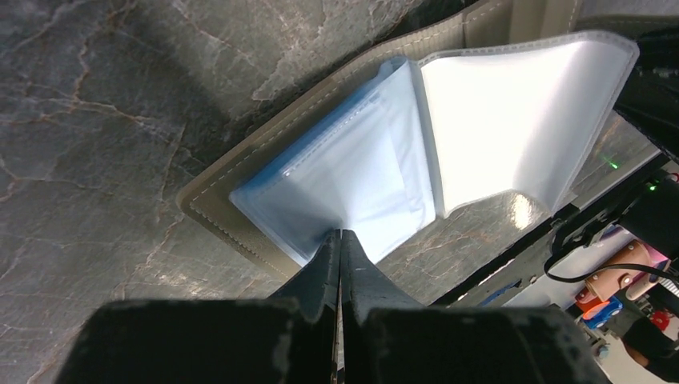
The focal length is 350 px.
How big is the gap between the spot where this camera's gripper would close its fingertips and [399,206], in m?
0.031

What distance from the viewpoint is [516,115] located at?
0.135 meters

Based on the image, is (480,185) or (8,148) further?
(480,185)

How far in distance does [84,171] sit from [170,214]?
0.090ft

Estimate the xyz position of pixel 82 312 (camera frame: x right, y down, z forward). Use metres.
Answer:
(-0.091, 0.041, 0.119)

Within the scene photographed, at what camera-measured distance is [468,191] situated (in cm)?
17.4

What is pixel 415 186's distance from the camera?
0.155m

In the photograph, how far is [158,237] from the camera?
0.115m

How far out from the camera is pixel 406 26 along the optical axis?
0.356ft

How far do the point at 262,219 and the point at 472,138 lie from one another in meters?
0.091

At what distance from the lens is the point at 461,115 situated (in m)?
0.134

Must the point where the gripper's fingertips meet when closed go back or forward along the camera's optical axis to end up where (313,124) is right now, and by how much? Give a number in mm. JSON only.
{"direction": "back", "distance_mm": 38}

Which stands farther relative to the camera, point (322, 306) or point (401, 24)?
point (401, 24)

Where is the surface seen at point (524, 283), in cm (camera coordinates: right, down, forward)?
(20.0, 10.1, 38.5)

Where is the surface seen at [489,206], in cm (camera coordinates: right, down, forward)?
(9.3, 0.8, 22.4)

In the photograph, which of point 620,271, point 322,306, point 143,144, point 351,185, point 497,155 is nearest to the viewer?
point 322,306

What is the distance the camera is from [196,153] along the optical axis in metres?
0.102

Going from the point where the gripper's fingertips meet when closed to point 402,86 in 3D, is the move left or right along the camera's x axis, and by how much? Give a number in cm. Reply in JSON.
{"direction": "right", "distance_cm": 2.1}

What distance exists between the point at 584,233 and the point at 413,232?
10.57 inches

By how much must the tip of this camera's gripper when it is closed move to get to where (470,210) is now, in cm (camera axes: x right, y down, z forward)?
(7.9, -0.8, 6.5)

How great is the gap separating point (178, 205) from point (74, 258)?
0.110 ft

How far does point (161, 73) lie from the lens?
8.4cm

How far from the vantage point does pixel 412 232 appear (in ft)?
0.593

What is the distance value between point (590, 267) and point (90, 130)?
0.661 meters

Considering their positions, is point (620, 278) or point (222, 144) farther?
point (620, 278)

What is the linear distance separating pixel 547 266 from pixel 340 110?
0.356 m

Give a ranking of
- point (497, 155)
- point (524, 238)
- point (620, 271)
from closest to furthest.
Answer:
1. point (497, 155)
2. point (524, 238)
3. point (620, 271)
